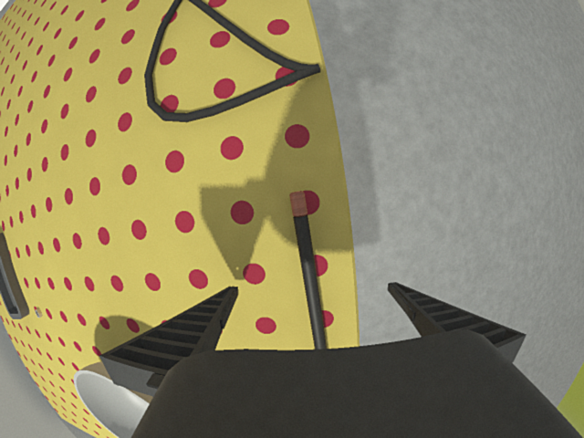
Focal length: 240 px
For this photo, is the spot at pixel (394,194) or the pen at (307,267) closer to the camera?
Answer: the pen at (307,267)
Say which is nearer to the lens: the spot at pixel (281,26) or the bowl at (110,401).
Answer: the spot at pixel (281,26)
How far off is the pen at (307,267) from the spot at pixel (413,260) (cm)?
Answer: 114.2 centimeters
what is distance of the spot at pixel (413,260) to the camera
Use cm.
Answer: 108.9 centimeters
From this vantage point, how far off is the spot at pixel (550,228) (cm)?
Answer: 103.0 centimeters
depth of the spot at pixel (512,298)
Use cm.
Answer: 111.5 centimeters
